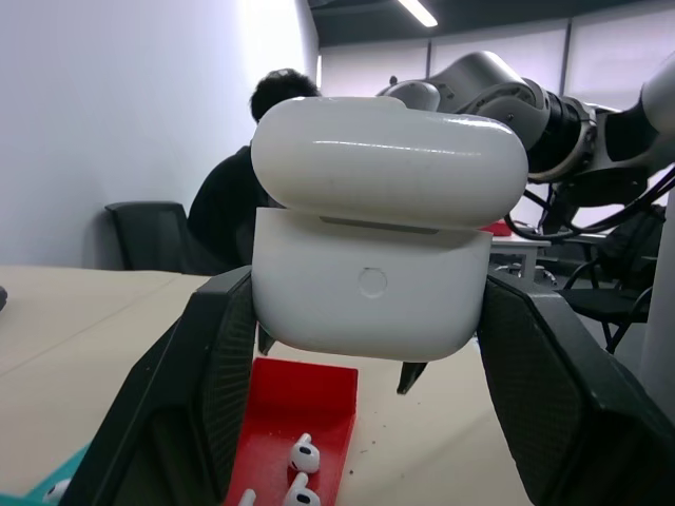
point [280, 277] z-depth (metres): 0.088
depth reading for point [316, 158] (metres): 0.075
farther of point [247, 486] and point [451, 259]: point [247, 486]
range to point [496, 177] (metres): 0.076
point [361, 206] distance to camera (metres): 0.079
